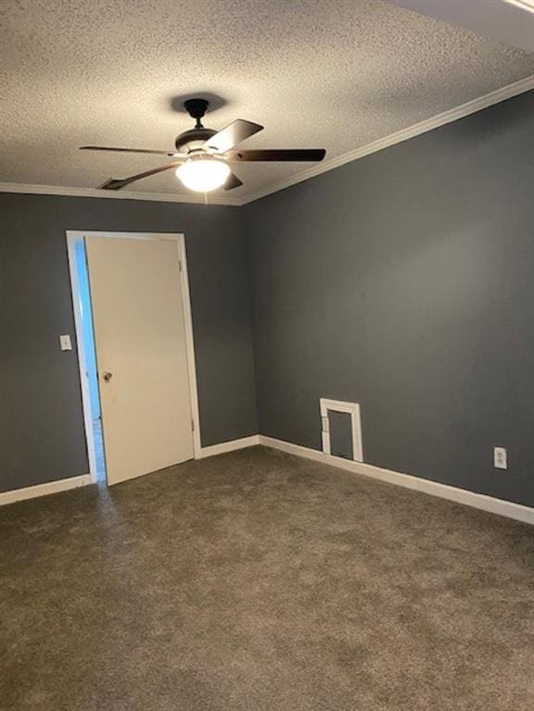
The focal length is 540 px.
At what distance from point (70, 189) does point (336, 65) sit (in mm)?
2522

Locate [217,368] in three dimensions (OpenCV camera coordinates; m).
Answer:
(-0.45, 0.12, 4.95)

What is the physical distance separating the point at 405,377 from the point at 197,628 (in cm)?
208

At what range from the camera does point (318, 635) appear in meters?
2.19

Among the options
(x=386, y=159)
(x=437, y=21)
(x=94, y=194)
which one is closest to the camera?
(x=437, y=21)

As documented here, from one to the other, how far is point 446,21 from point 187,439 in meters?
3.78

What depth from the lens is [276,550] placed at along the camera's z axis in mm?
2955

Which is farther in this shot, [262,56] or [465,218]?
[465,218]

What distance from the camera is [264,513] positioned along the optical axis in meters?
3.48

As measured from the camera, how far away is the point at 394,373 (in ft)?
12.2

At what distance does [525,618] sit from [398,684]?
0.67 meters

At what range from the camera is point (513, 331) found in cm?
298

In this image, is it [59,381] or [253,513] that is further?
[59,381]

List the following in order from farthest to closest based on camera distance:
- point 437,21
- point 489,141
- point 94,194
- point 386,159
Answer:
point 94,194
point 386,159
point 489,141
point 437,21

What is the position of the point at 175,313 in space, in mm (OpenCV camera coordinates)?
(-784, -362, 4664)

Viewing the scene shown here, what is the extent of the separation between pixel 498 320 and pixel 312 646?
6.45 feet

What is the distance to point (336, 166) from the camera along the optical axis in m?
3.94

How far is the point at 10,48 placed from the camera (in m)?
2.03

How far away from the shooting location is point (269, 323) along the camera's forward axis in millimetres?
4855

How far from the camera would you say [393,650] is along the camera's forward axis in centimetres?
207

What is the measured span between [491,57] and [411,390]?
6.47ft

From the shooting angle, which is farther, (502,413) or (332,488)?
(332,488)

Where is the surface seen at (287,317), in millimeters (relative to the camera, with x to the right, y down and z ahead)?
(178, -328, 4625)
